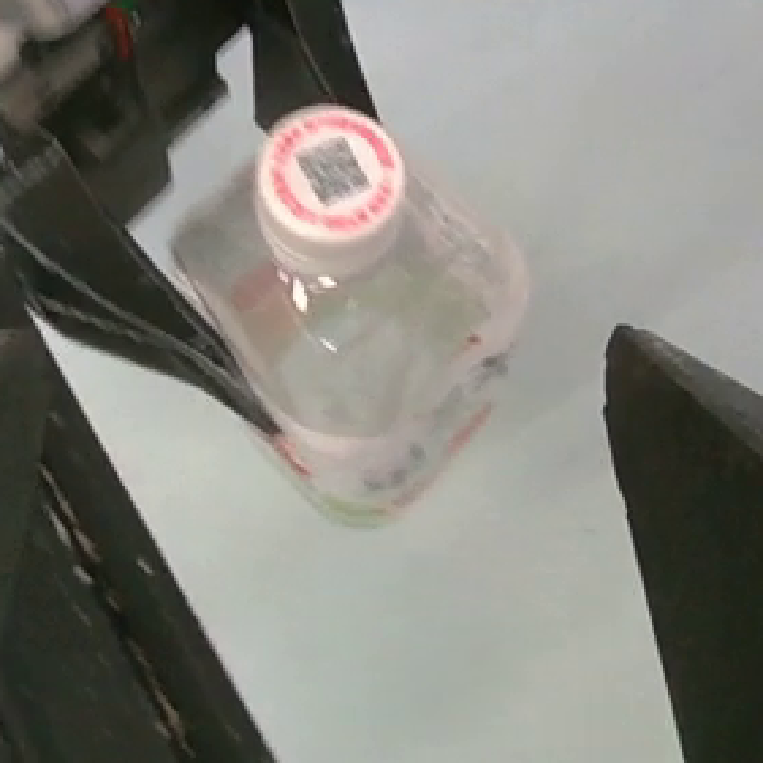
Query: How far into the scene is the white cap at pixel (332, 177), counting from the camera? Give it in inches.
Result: It's 8.0in away.
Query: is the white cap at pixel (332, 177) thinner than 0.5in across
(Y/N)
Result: N
